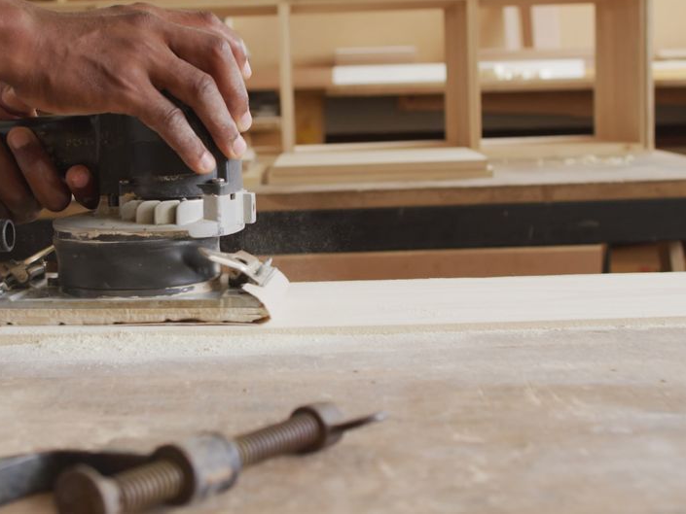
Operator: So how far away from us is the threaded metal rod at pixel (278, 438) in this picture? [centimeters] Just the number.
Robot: 90.7
